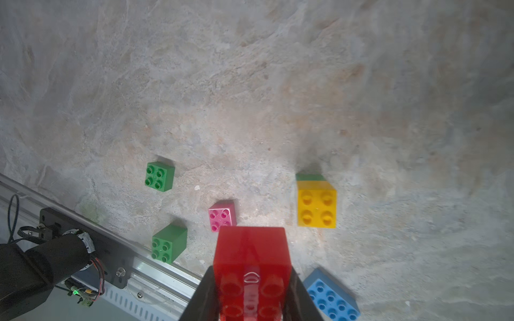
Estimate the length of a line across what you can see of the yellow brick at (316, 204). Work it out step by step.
True span ≈ 3.2 cm
Opposite edges: (298, 204), (336, 204)
Span in the image = 336 − 298 = 38 px
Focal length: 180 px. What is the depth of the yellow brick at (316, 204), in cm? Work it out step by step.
Distance from the camera = focal length × true span ÷ span in the image = 180 × 3.2 ÷ 38 = 15.2 cm
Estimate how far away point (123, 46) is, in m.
0.27
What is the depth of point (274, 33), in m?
0.22
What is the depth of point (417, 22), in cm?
18.5
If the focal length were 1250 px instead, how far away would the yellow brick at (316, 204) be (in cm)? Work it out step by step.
Distance from the camera = focal length × true span ÷ span in the image = 1250 × 3.2 ÷ 38 = 105.3 cm
